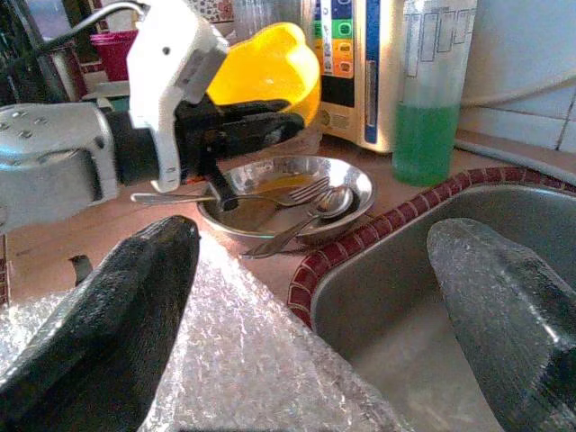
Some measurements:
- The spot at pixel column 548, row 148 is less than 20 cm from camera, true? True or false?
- false
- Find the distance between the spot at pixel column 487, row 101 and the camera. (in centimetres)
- 45.4 cm
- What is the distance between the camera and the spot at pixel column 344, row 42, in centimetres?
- 38.9 cm
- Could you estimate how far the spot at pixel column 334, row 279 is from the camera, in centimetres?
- 29.1 cm
